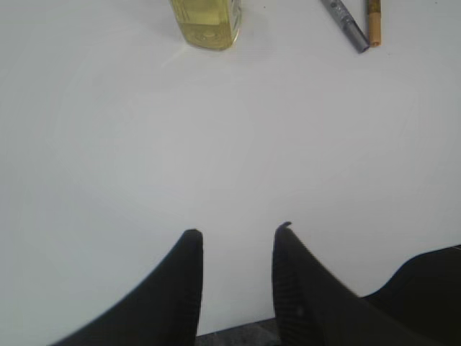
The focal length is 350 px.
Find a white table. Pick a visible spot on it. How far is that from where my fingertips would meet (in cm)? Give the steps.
Where the fingertips would meet: pixel (237, 254), depth ~ 12.0 cm
White table: pixel (217, 144), depth ~ 37.1 cm
Forward = object depth - fingertip depth = 37.1 - 12.0 = 25.1 cm
Right of the fingertips ~ -1.7 cm
Down from the fingertips ~ -4.9 cm
Straight-line distance = sqrt(forward**2 + right**2 + down**2) = sqrt(25.1**2 + (-1.7)**2 + (-4.9)**2) = 25.6 cm
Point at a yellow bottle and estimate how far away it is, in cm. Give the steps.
Location: (207, 21)
Edges: (178, 25), (240, 25)
Size in the image = 240 - 178 = 62 px
Physical size ~ 6.5 cm
Depth = focal length * physical size / size in the image = 350 * 6.5 / 62 = 36.7 cm
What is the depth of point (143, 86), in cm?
38.7
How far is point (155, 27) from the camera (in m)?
0.399
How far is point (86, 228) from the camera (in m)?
0.364
